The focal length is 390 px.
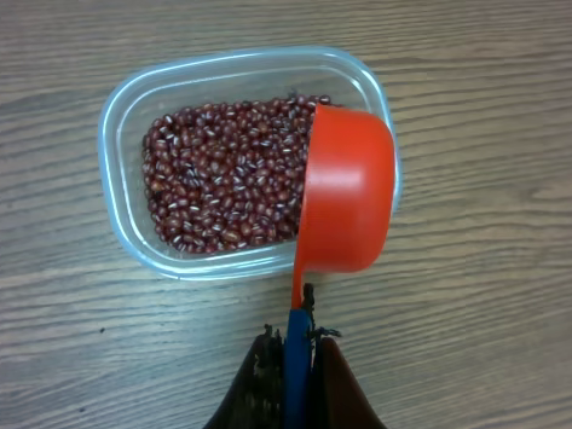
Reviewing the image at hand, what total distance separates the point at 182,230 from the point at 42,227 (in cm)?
10.6

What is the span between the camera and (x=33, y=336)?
260 mm

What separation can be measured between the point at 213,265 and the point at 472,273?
0.661 feet

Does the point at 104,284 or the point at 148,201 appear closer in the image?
the point at 148,201

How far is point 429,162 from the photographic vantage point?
297 millimetres

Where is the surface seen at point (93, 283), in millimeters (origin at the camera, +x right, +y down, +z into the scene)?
(-127, 46, 267)

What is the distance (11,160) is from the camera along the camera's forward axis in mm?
268

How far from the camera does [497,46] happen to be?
1.029 ft

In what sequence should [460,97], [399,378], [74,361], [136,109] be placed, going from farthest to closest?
[460,97] → [399,378] → [74,361] → [136,109]

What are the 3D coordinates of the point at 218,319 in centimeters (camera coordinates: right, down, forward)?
(-4.6, 7.2, 27.2)

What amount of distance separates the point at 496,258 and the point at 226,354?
0.21m

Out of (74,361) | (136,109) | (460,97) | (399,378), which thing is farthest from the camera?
(460,97)

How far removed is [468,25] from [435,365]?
0.891 ft

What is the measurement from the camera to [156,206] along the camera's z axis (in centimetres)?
23.6

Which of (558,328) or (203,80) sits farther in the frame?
(558,328)

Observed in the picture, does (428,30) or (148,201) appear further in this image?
(428,30)

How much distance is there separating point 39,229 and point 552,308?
14.97 inches

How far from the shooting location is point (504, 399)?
288 mm

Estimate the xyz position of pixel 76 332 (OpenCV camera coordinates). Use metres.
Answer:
(-0.136, 0.077, 0.263)

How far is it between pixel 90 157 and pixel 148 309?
111 millimetres

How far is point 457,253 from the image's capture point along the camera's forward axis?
11.56 inches

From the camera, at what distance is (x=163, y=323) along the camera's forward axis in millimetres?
269

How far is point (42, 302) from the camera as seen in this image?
0.861ft
